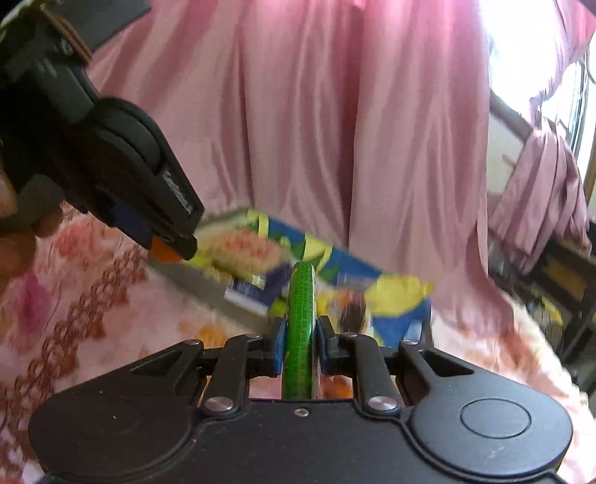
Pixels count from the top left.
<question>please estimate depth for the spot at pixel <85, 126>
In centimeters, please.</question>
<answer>7.5 centimeters</answer>
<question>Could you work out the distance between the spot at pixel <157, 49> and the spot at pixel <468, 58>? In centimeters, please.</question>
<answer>68.4 centimeters</answer>
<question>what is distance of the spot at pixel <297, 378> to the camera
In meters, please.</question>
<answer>0.109 meters</answer>
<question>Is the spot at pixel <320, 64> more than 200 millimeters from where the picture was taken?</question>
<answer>Yes</answer>
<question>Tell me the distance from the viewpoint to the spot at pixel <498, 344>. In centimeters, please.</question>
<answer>38.9 centimeters</answer>
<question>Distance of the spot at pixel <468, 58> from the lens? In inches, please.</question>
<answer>16.6 inches</answer>
